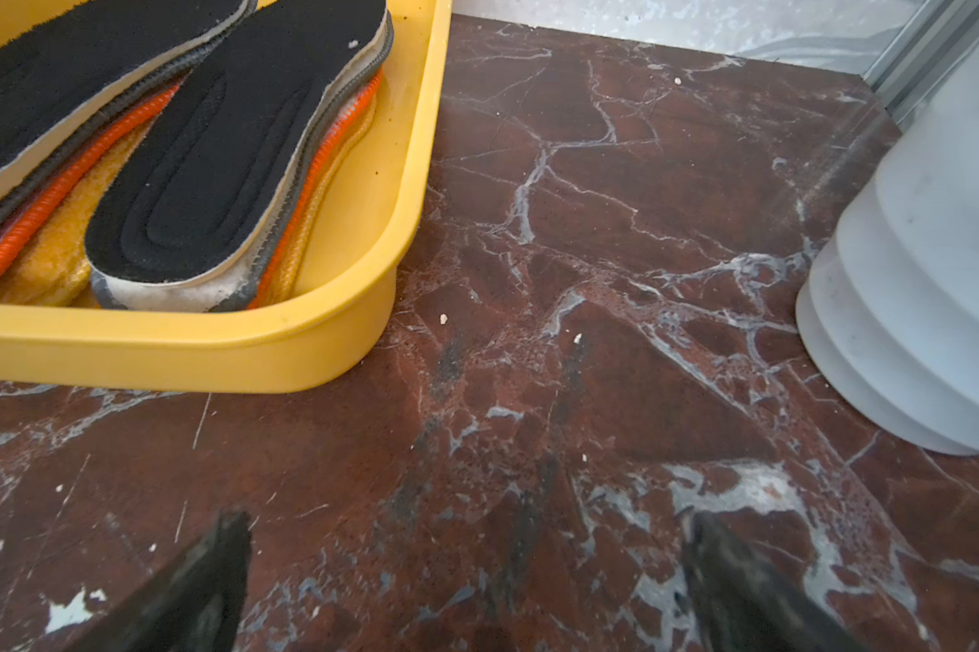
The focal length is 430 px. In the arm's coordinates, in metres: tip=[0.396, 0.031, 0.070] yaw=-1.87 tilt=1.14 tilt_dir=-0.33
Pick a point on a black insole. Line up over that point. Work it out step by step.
Black insole: at (185, 204)
Spot straight below the gripper: (450, 570)
Offset right in the image ≈ -0.112 m
Offset up in the image ≈ 0.109 m
Image right, in the arm's axes = (cos(yaw), sin(yaw)) = (cos(-1.87), sin(-1.87)) = (-0.295, -0.956)
Image up, in the arm's axes = (-sin(yaw), cos(yaw)) = (0.956, -0.295)
Move = offset right · image right + offset up · image up = -0.112 · (-0.295, -0.956) + 0.109 · (0.956, -0.295) = (0.137, 0.075) m
New position = tip + move = (0.396, 0.031) + (0.137, 0.075) = (0.533, 0.106) m
Distance to move = √(0.137² + 0.075²) = 0.156 m
Lined up to begin with (within 0.02 m)? 0.156 ≥ 0.02, so no
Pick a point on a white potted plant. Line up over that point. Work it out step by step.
White potted plant: at (943, 304)
Spot straight below the gripper: (450, 570)
Offset right in the image ≈ 0.155 m
Offset up in the image ≈ 0.065 m
Image right, in the arm's axes = (cos(yaw), sin(yaw)) = (cos(-1.87), sin(-1.87)) = (-0.295, -0.956)
Image up, in the arm's axes = (-sin(yaw), cos(yaw)) = (0.956, -0.295)
Move = offset right · image right + offset up · image up = 0.155 · (-0.295, -0.956) + 0.065 · (0.956, -0.295) = (0.016, -0.167) m
New position = tip + move = (0.396, 0.031) + (0.016, -0.167) = (0.412, -0.136) m
Distance to move = √(0.016² + (-0.167)²) = 0.168 m
Lined up to begin with (within 0.02 m)? 0.168 ≥ 0.02, so no
